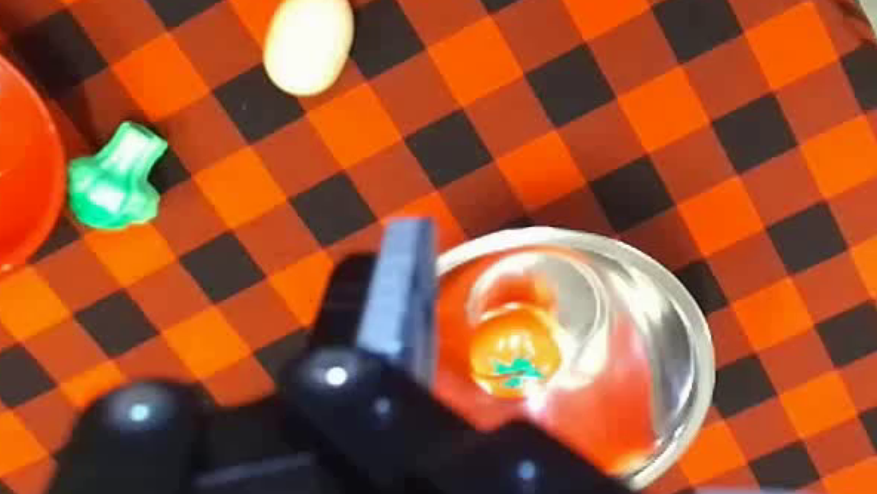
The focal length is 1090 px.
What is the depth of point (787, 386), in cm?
70.4
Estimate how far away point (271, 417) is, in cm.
11.5
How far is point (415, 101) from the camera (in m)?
0.619
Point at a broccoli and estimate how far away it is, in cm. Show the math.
Location: (116, 180)
Endpoints: (108, 230), (123, 124)
Size in pixels = √((123 − 108)² + (230 − 124)²) = 107 px
True size ≈ 5.8 cm
Depth = focal length × true size ÷ size in pixels = 1090 × 5.8 ÷ 107 = 59.1 cm
